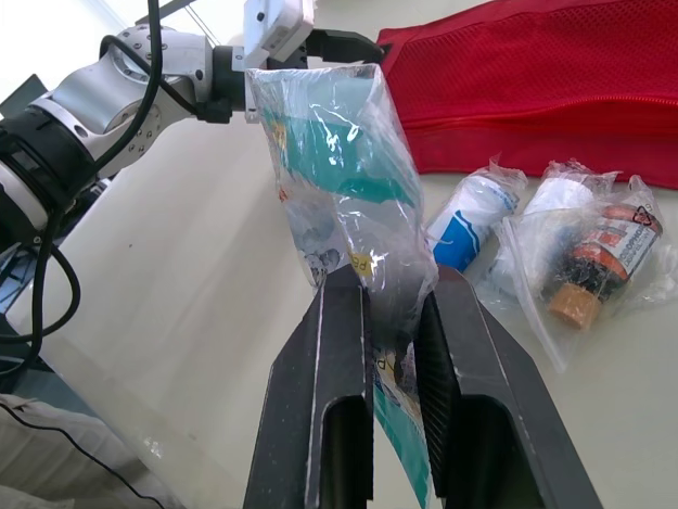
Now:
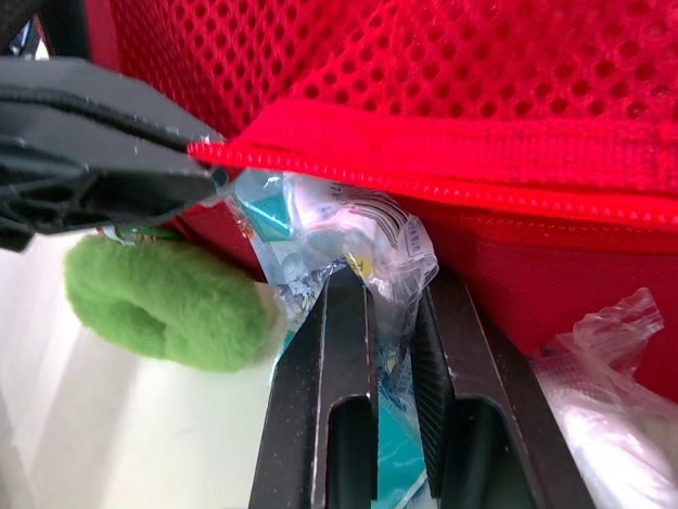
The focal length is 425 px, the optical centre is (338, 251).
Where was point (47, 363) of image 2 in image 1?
[130, 339]
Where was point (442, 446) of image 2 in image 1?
on the gripper
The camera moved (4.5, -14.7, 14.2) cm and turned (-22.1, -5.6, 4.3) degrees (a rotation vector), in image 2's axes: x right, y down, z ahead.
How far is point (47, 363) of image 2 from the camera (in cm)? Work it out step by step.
In image 1: (130, 339)
Lens distortion: small
Without the rotation = (130, 339) rotated by (22.1, 5.6, -4.3) degrees = (182, 186)
Disparity in y = 186 − 363 = -177 px
Pixels from centre = 186 − 251 = -65 px
Depth = (focal length × move down − pixels from centre × move ahead) / disparity = (425 × (-14.7) − (-65) × 14.2) / (-177) = (-6247.5 − (-923)) / (-177) = -5324.5 / (-177) = 30.1 cm
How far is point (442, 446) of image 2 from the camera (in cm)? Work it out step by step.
In image 1: it moves with the camera, so can't triangulate
Depth by eye ≈ 6.2 cm
